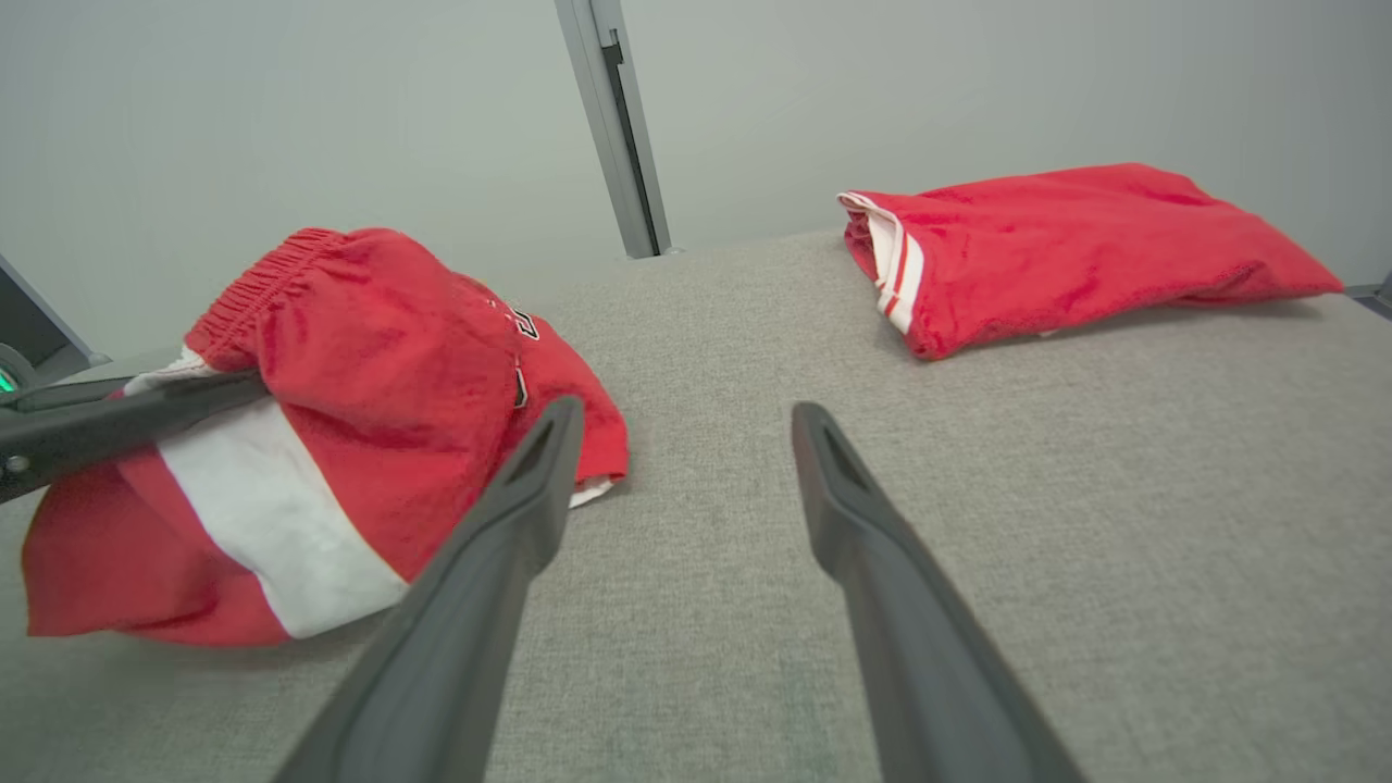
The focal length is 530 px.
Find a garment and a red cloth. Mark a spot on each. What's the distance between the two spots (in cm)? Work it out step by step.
Garment: pixel (253, 531), depth: about 16.7 cm
Red cloth: pixel (1007, 257), depth: about 26.8 cm
Gap across the image: about 32.0 cm
Depth gap = 26.8 - 16.7 = 10.1 cm
Distance = sqrt(gap across the image^2 + depth gap^2) = sqrt(32.0^2 + 10.1^2) = 33.6 cm
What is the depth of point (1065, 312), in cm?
24.4
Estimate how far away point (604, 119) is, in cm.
63.0
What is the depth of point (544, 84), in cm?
60.6
